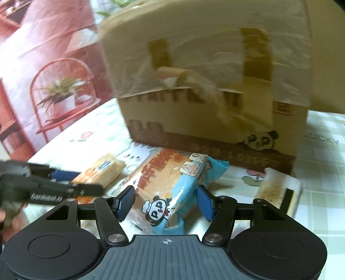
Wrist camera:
I need to know: is the orange bar at [102, 170] nearer the camera than the pale snack pack at [277, 191] is?
nope

Does the camera see the spot at [117, 22] from a shorter distance than the spot at [272, 86]?
nope

Distance, the orange bar at [102, 170] to the pale snack pack at [277, 191]?
230 millimetres

How far off is the spot at [242, 199] from whoever took this picture?
176 millimetres

Is the spot at [191, 55] farther from the camera than the spot at [122, 92]?
nope

